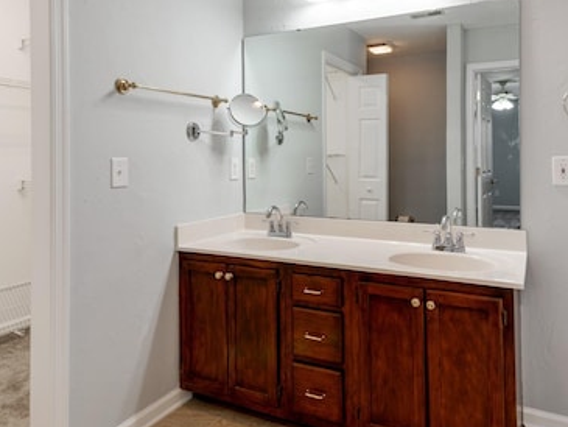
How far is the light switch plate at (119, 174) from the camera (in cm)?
186.9
